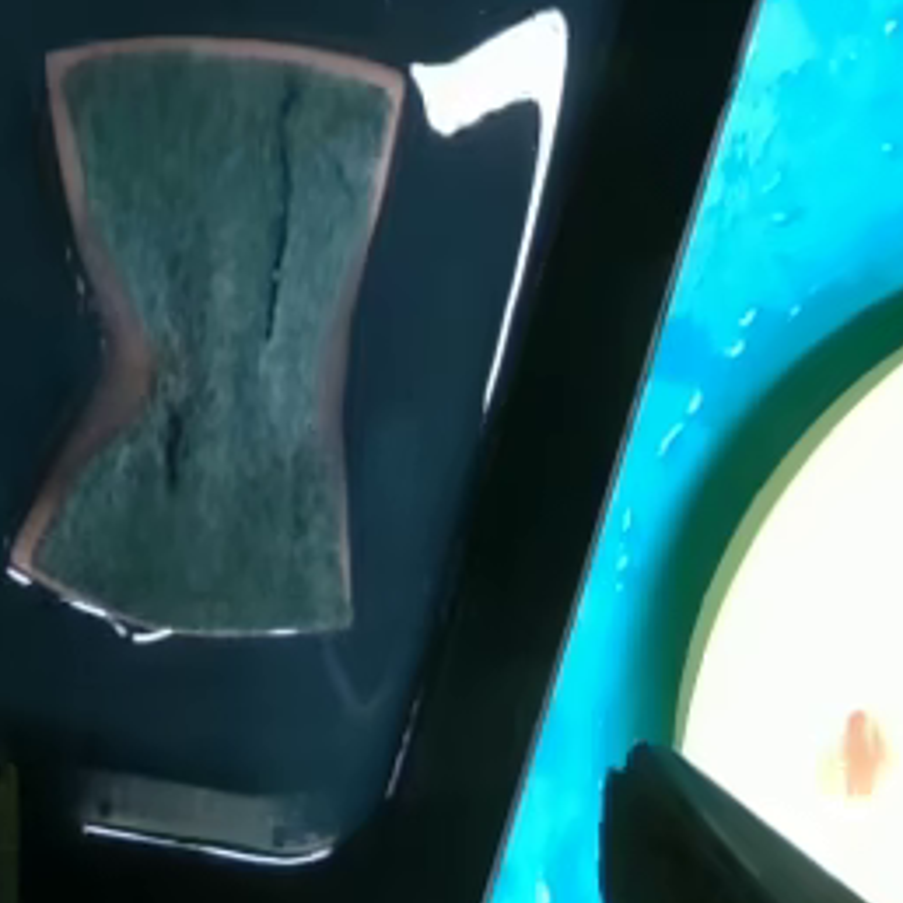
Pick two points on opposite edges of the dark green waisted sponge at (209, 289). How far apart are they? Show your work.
Real size ≈ 9.3 cm
Opposite edges: (182, 635), (229, 46)
Size in pixels = √((229 - 182)² + (635 - 46)²) = 591 px
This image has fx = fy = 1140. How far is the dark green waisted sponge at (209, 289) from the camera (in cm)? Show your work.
Distance from the camera = focal length · real size / size in pixels = 1140 · 9.3 / 591 = 17.9 cm
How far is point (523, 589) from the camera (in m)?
0.196
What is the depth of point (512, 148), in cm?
19.8
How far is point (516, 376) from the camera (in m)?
0.203
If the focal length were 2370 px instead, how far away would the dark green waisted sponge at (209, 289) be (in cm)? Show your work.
Distance from the camera = focal length · real size / size in pixels = 2370 · 9.3 / 591 = 37.3 cm
